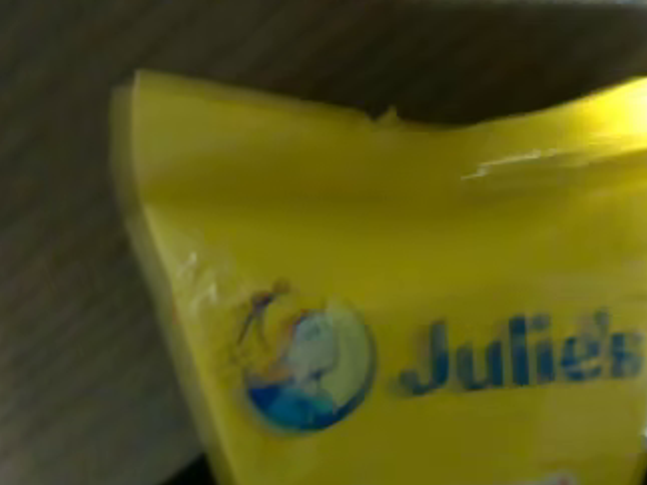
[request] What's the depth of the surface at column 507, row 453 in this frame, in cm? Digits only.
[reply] 6.0
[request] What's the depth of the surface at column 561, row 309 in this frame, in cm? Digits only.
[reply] 5.9
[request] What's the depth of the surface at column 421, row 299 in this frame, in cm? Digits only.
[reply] 5.9
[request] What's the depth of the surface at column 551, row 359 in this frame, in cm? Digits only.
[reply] 5.9
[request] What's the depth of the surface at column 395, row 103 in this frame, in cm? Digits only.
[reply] 8.0
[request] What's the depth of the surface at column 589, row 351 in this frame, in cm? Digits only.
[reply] 5.9
